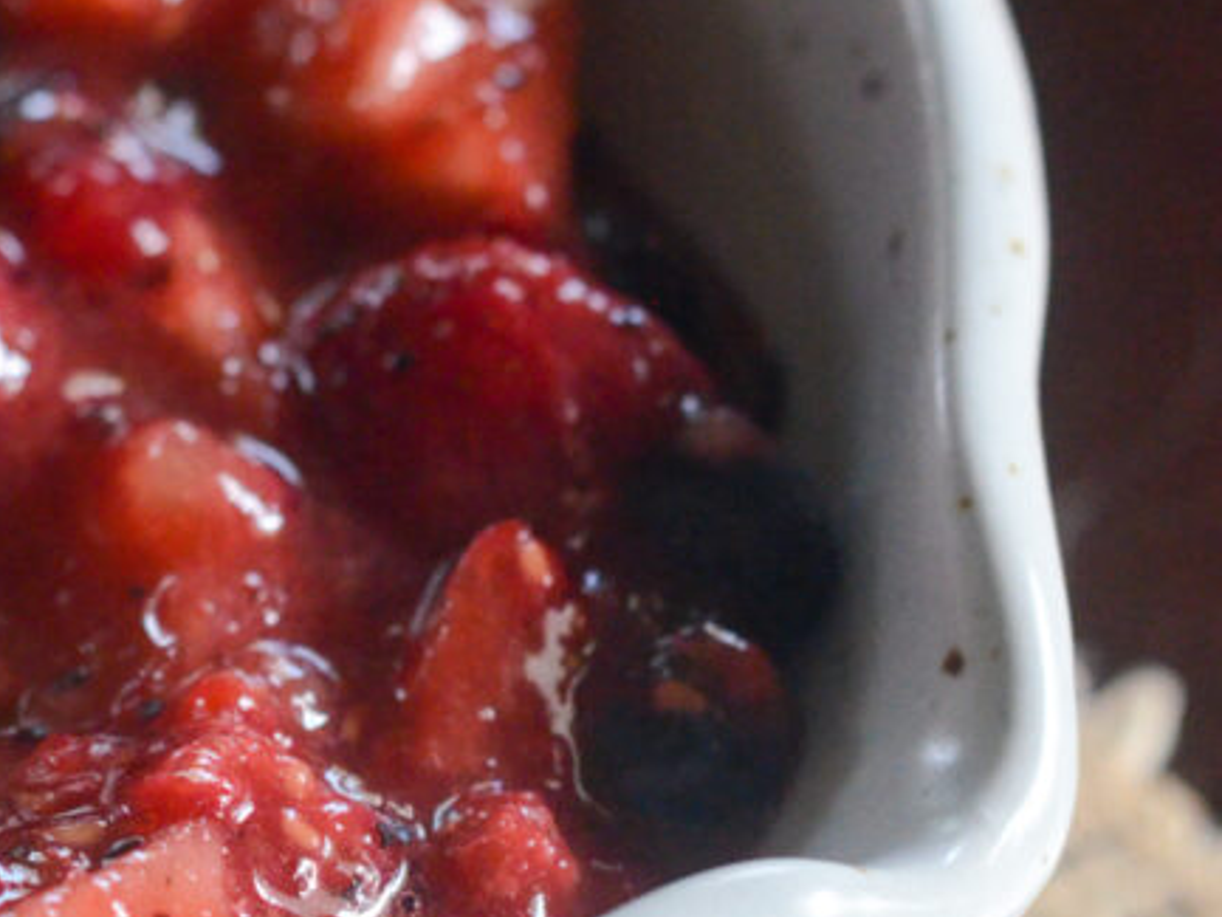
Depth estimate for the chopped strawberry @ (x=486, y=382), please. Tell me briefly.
Along the camera's viewing axis, the chopped strawberry @ (x=486, y=382) is 30.7 cm out.
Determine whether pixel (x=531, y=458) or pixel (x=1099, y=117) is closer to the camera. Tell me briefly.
The nearer to the camera, of pixel (x=531, y=458) and pixel (x=1099, y=117), is pixel (x=531, y=458).
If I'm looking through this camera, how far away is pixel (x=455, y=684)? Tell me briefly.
In this image, the depth of pixel (x=455, y=684) is roughly 29.8 cm.
